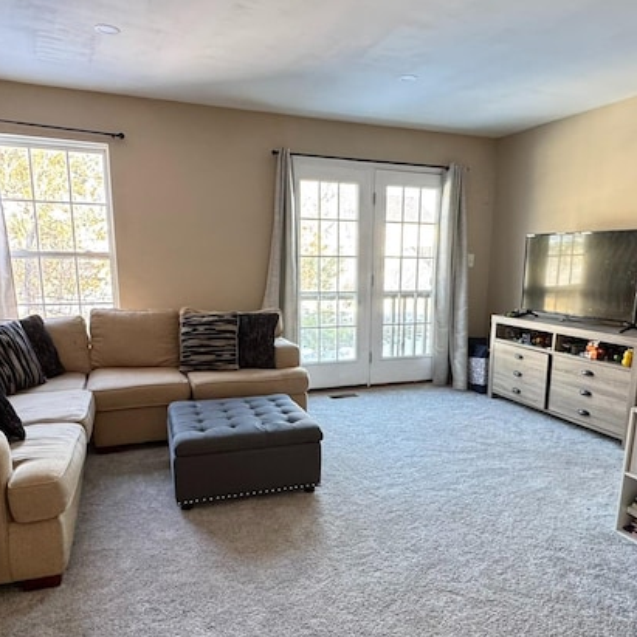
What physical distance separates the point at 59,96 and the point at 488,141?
396cm

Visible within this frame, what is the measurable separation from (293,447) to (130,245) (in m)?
2.62

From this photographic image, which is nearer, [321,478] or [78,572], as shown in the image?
[78,572]

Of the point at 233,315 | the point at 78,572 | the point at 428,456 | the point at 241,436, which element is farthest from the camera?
the point at 233,315

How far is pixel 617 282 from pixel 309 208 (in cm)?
268

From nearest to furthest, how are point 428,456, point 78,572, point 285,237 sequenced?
1. point 78,572
2. point 428,456
3. point 285,237

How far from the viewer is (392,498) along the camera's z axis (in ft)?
9.11

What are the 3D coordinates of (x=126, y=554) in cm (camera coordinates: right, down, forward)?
(-84, 103, 226)

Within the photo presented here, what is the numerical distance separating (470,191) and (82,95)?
3.64 meters

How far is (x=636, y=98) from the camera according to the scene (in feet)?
13.5

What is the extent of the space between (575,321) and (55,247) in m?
4.31

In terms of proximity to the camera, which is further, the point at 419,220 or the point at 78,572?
the point at 419,220

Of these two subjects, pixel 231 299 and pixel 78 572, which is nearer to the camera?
pixel 78 572

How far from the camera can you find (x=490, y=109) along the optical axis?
4560 millimetres

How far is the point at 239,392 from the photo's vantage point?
11.9ft

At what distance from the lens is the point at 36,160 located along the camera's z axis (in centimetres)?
434

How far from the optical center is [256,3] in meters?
2.77

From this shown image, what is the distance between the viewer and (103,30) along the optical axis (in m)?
3.16

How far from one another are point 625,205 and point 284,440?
336cm

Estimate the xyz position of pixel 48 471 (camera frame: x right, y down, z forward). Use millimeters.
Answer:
(-1035, 597, 2035)

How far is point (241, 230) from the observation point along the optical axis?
4852 millimetres

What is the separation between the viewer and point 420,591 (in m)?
1.97

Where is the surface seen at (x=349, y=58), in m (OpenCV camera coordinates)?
(0.20, -1.60, 3.48)
